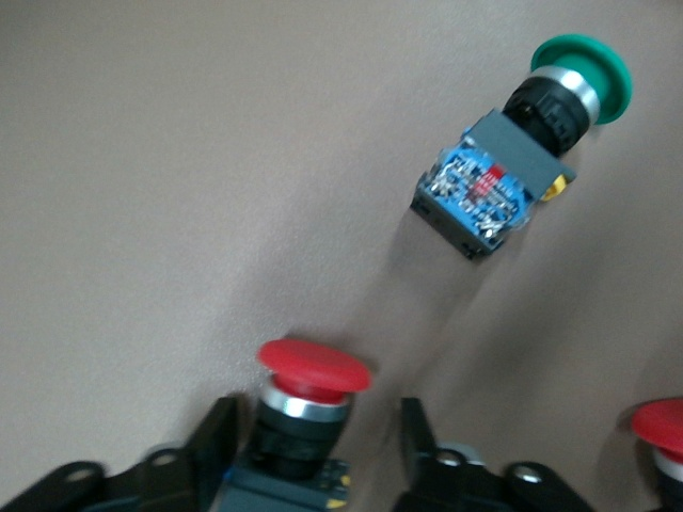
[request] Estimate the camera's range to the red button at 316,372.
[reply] 12.5cm.
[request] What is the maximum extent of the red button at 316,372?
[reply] 3.6cm.
